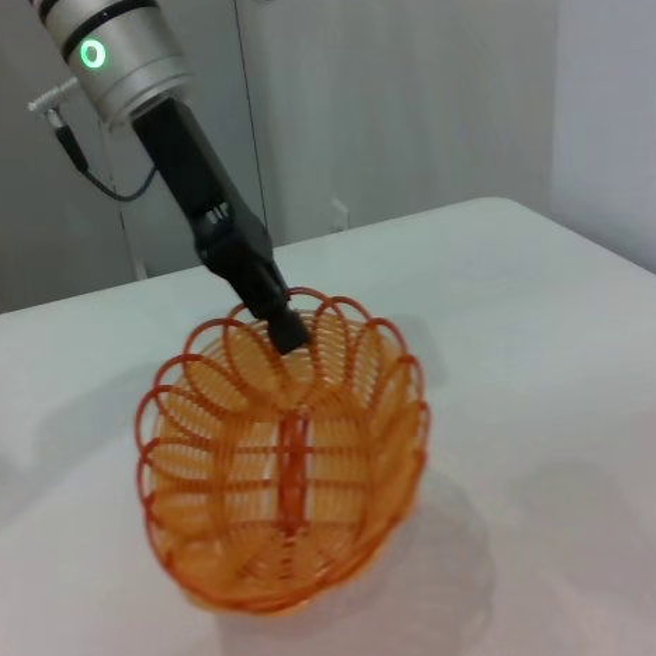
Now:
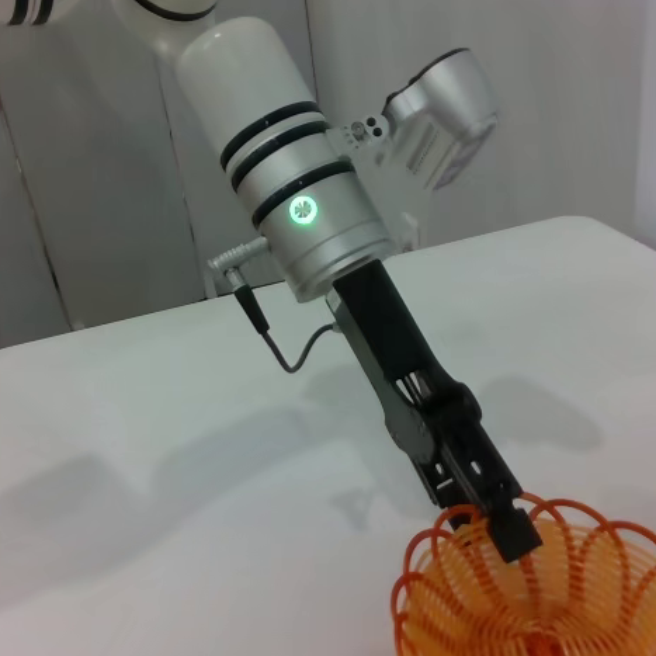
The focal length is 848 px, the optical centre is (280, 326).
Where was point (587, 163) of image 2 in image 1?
[502, 147]
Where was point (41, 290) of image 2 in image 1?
out of view
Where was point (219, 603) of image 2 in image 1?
[135, 571]
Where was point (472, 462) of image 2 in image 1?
moved
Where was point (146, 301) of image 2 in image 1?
[76, 291]
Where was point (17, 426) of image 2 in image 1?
out of view
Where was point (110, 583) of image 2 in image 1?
[25, 557]
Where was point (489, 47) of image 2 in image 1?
[409, 33]
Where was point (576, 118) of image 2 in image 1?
[491, 103]
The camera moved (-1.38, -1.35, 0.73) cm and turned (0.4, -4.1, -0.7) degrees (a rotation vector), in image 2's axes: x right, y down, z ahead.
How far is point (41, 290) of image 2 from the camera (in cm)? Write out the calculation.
Match in image 1: out of view, so can't triangulate
Depth by eye ≈ 200.3 cm
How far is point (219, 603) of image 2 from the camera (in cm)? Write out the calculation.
Match in image 1: (135, 571)
Lens distortion: small
With the camera's turn undone = (135, 571) rotated by (-0.4, 4.1, 0.7) degrees = (194, 574)
Disparity in y = 574 - 603 = -29 px
Pixels from centre = 574 - 326 = 248 px
Depth = (focal length × move down - pixels from centre × move ahead) / disparity = (848 × (-1.35) - 248 × 0.73) / (-29) = (-1144.8 - 181.04) / (-29) = -1325.84 / (-29) = 45.7 cm
